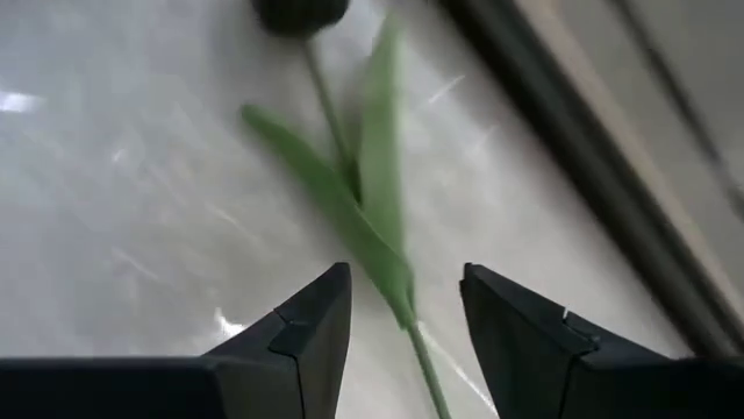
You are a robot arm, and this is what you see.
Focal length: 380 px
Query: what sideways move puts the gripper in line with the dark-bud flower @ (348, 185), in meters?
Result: 0.021 to the left
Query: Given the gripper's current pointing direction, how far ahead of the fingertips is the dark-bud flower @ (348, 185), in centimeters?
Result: 4.1
